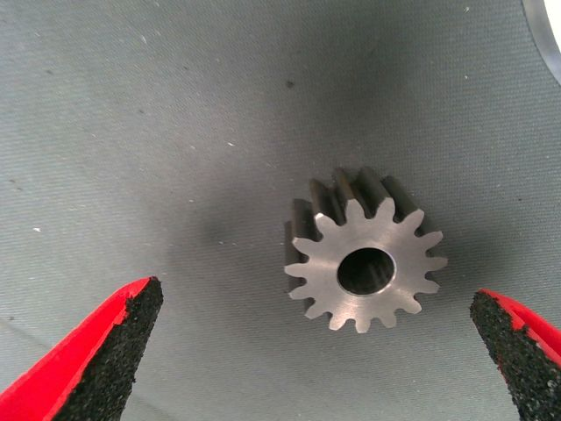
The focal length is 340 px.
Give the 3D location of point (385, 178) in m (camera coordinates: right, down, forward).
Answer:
(0.030, -0.011, 0.103)

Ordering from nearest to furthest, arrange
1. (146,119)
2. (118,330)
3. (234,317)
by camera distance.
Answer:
(118,330) < (146,119) < (234,317)

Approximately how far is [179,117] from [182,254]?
1.75 inches

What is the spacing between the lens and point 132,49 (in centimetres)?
8.6

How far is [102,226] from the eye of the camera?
0.107 metres

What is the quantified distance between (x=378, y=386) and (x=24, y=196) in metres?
0.148

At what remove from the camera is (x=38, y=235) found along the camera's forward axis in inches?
4.26

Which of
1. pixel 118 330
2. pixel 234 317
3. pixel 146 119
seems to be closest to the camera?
pixel 118 330

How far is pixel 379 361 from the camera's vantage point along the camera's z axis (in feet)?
0.451

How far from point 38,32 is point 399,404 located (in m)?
0.183

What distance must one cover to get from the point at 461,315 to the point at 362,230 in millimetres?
74

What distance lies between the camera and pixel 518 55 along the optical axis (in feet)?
0.295

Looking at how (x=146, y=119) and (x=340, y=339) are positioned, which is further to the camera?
(x=340, y=339)

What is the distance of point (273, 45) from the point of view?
0.285 ft

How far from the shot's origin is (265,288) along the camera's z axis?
119mm

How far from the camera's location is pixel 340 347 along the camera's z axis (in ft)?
0.437

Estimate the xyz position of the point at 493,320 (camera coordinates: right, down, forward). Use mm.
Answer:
(53, 27, 86)

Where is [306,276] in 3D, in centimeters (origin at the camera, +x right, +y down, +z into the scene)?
(0.5, 1.6, 8.8)

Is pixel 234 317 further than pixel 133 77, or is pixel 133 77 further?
pixel 234 317

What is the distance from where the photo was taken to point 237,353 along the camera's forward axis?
0.133 meters

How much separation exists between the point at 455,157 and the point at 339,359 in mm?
88

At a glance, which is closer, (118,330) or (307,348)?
(118,330)

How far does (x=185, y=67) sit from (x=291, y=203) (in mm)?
48
